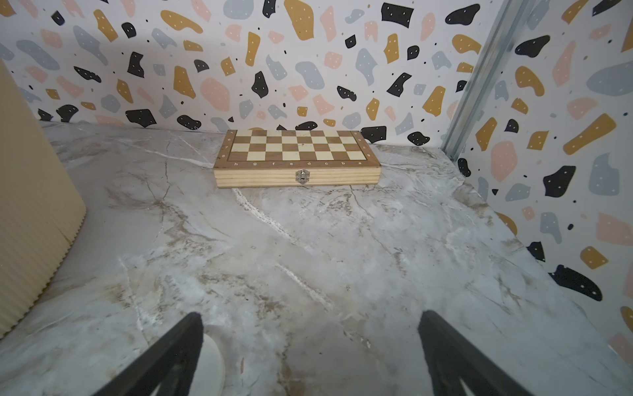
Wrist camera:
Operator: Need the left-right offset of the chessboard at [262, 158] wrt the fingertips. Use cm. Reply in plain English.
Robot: Measured sideways from the fingers, the position of the chessboard is 7.4cm left.
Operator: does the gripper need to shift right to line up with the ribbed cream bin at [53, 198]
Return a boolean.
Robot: false
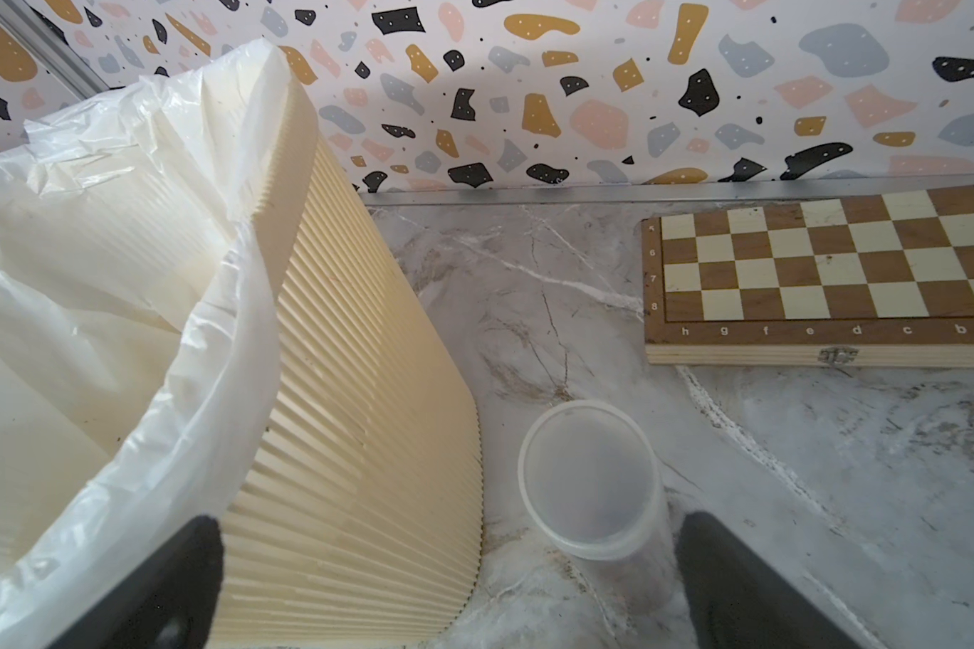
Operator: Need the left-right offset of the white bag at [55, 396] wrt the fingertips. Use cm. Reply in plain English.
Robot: Measured sideways from the fingers, the position of the white bag is 24.2cm left.
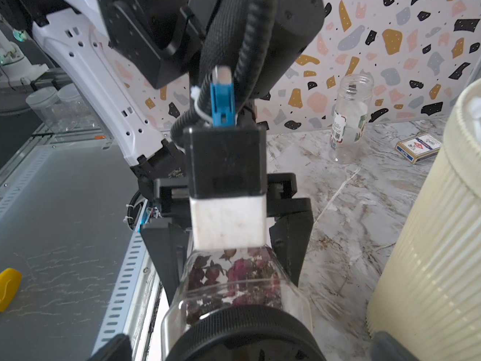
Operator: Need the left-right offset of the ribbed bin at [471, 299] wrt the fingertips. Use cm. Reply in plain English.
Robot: Measured sideways from the fingers, the position of the ribbed bin is 14.2cm right.
